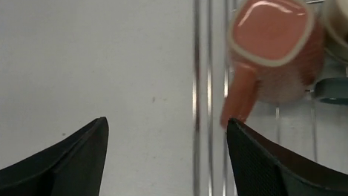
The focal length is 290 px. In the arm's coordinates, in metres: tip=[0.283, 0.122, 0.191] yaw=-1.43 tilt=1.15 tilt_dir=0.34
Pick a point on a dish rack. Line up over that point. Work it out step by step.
Dish rack: pixel (201, 50)
Where the gripper would land: (236, 135)
Error right in the picture ≈ -0.035 m
Error up in the picture ≈ 0.100 m
Picture right, in the arm's axes = (cos(yaw), sin(yaw)) = (cos(-1.43), sin(-1.43)) = (0.140, -0.990)
Picture up, in the arm's axes = (-sin(yaw), cos(yaw)) = (0.990, 0.140)
Move = error right * picture right + error up * picture up = -0.035 * (0.140, -0.990) + 0.100 * (0.990, 0.140) = (0.094, 0.049) m
Goal = tip + move = (0.283, 0.122) + (0.094, 0.049) = (0.377, 0.171) m
Length of the move = sqrt(0.094^2 + 0.049^2) = 0.106 m
Lined up already (within 0.02 m)? 0.106 >= 0.02, so no
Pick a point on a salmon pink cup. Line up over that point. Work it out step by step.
Salmon pink cup: pixel (272, 42)
Where the gripper would land: (236, 135)
Error right in the picture ≈ 0.052 m
Error up in the picture ≈ 0.050 m
Picture right, in the arm's axes = (cos(yaw), sin(yaw)) = (cos(-1.43), sin(-1.43)) = (0.140, -0.990)
Picture up, in the arm's axes = (-sin(yaw), cos(yaw)) = (0.990, 0.140)
Move = error right * picture right + error up * picture up = 0.052 * (0.140, -0.990) + 0.050 * (0.990, 0.140) = (0.057, -0.044) m
Goal = tip + move = (0.283, 0.122) + (0.057, -0.044) = (0.340, 0.078) m
Length of the move = sqrt(0.057^2 + (-0.044)^2) = 0.072 m
Lined up already (within 0.02 m)? 0.072 >= 0.02, so no
